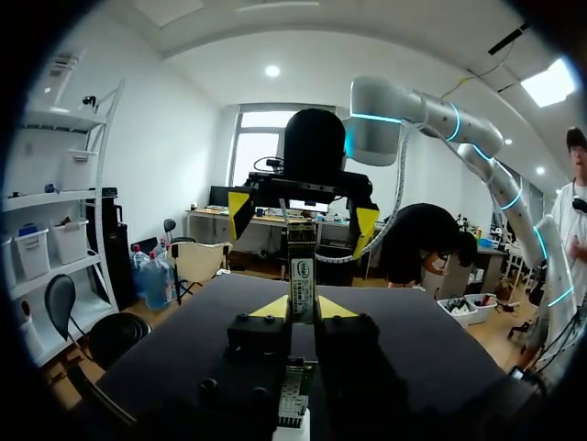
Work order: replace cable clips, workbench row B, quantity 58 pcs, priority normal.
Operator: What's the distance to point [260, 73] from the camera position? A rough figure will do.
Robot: 6 feet
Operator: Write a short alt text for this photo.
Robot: Robot grippers with yellow tips hold a slim electronic part above a dark table in a lab.
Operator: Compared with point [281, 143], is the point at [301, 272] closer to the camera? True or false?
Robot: true
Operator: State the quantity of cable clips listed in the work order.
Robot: 58 pcs
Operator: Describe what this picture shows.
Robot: A wide-angle view of a bright workroom shows black grippers with yellow tips around a slim circuit-board-like part, with a robot arm lit by blue rings, white shelves and people in the background.
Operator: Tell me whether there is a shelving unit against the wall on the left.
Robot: Yes, there is.
